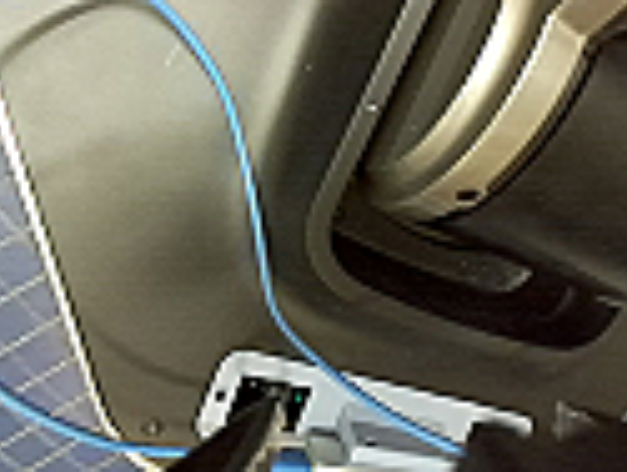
- the spot at pixel column 132, row 333 range from camera: 0.22 m
- depth of the spot at pixel column 368, row 77: 0.19 m
- point-to-point distance the spot at pixel column 32, row 374–the spot at pixel column 132, row 333: 0.46 m
- viewer distance to the spot at pixel column 152, row 32: 0.19 m
- camera-nearest of the spot at pixel column 408, row 87 and the spot at pixel column 233, row 158: the spot at pixel column 408, row 87
- nearer to lens (the spot at pixel column 463, row 318 / the spot at pixel column 32, row 374): the spot at pixel column 463, row 318
